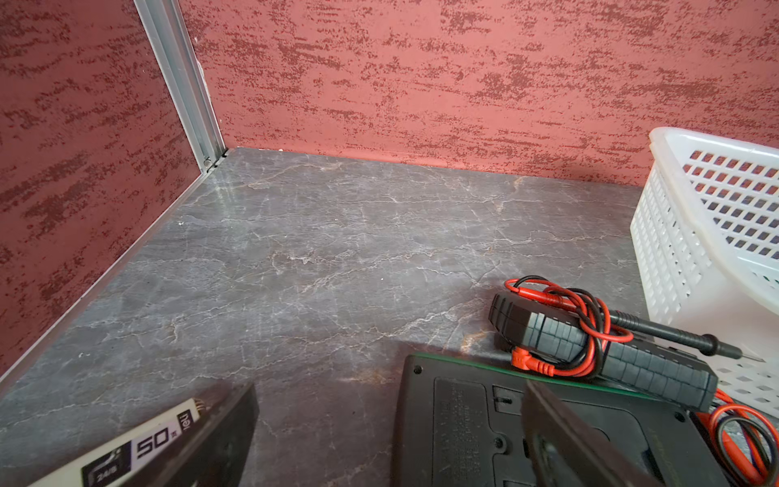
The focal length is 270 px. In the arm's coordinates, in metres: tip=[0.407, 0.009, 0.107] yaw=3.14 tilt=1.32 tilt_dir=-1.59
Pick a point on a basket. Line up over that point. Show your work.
Basket: pixel (704, 225)
Where the gripper would land: (373, 467)
Offset right in the picture: about 0.196 m
Offset up in the picture: about 0.093 m
Picture right, in the arm's axes = (cos(yaw), sin(yaw)) = (cos(3.14), sin(3.14)) = (-1.000, 0.002)
Picture up, in the arm's axes = (-sin(yaw), cos(yaw)) = (-0.002, -1.000)
Move = offset right * picture right + offset up * picture up = 0.196 * (-1.000, 0.002) + 0.093 * (-0.002, -1.000) = (-0.196, -0.093) m
Goal = tip + move = (0.407, 0.009) + (-0.196, -0.093) = (0.211, -0.084) m
Length of the move = sqrt((-0.196)^2 + (-0.093)^2) = 0.217 m
Lined up before the move (within 0.02 m)? 0.217 >= 0.02, so no
